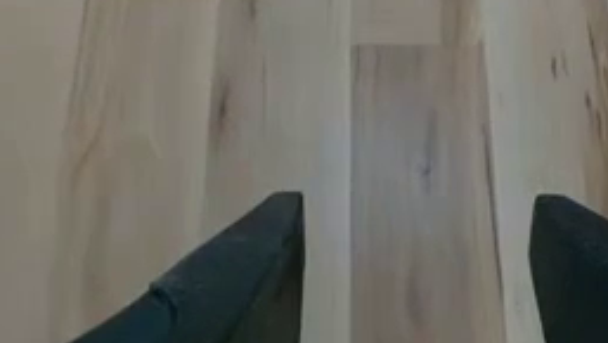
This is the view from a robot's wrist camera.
Which is the more distant of the spot at pixel column 289, row 339 and the spot at pixel column 256, row 183?
the spot at pixel column 256, row 183
Q: distance between the spot at pixel column 448, row 133 and the spot at pixel column 587, row 162? A rough figure will do.
0.04 m
From the camera, how far is the spot at pixel column 587, row 162? A rough figure will do.
0.23 m
Let me know the depth of the spot at pixel column 448, row 133. A rough figure will do.
0.24 m
Tell me the distance from the viewpoint to the spot at pixel column 88, row 140. A rough figure will do.
0.24 m
what is distance between the spot at pixel column 289, row 339 and the spot at pixel column 410, row 136
A rough figure will do.
0.15 m
Give me the depth of the spot at pixel column 410, row 136. A rough figure will do.
0.24 m
